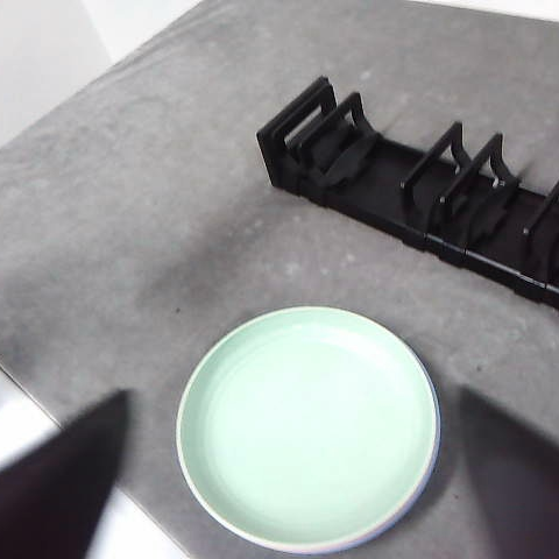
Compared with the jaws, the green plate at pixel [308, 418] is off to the right.
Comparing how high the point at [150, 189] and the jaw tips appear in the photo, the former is higher.
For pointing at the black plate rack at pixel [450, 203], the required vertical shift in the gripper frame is down.
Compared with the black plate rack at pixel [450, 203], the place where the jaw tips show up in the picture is lower.
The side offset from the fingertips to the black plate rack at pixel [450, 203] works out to 0.143 m right.
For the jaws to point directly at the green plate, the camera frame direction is down.
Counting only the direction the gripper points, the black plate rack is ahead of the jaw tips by 0.364 m.
